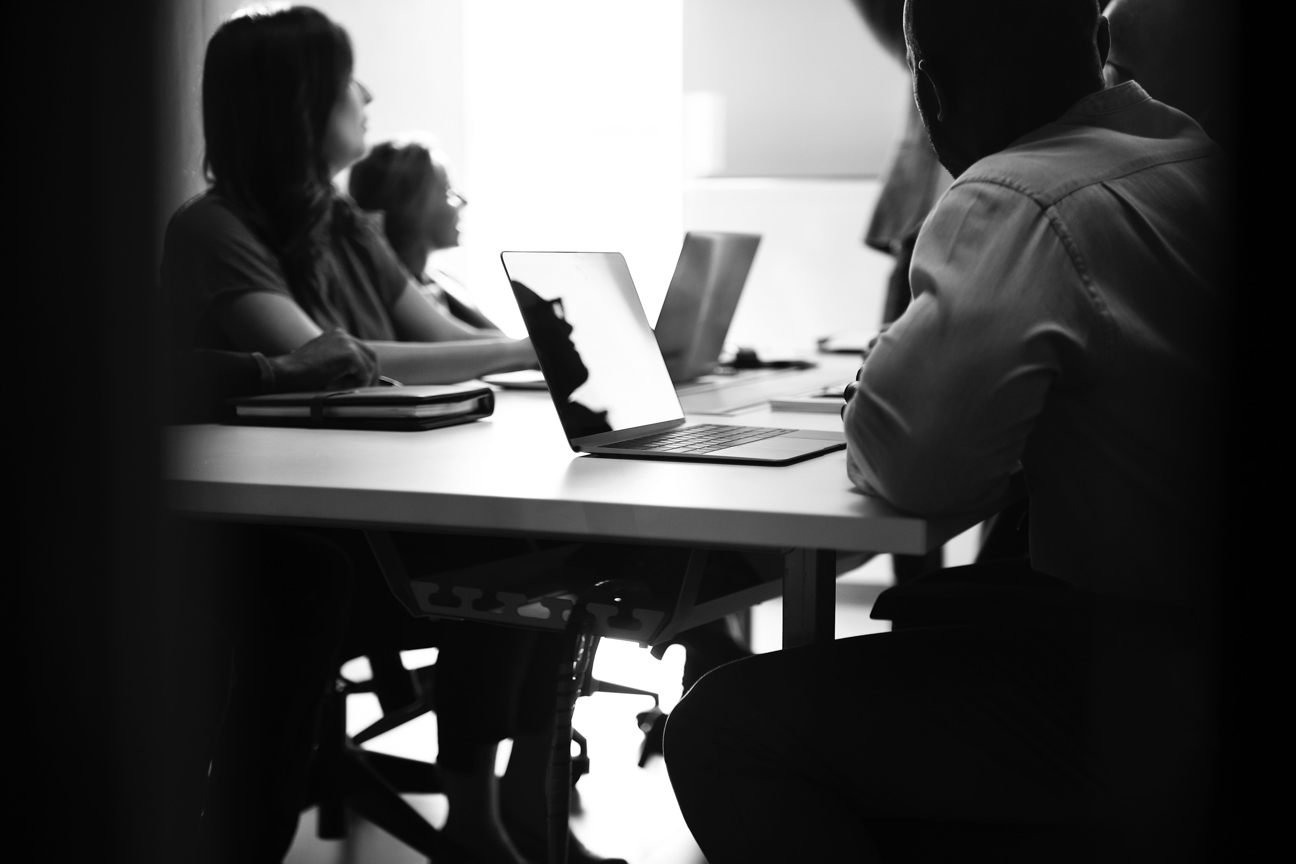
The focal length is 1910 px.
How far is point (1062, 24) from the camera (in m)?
1.598
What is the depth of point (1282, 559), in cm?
137.6
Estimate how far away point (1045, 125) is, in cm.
163.9
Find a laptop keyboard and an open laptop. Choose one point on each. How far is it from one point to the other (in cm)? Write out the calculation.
Laptop keyboard: at (699, 438), depth ≈ 193.4 cm
Open laptop: at (625, 371), depth ≈ 194.7 cm
Offset across the image ≈ 10.2 cm
Depth offset = 194.7 - 193.4 = 1.3 cm
Straight-line distance = √(offset across the image² + depth offset²) = √(10.2² + 1.3²) = 10.3 cm
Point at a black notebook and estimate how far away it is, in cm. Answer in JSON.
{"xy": [369, 407], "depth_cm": 204.6}
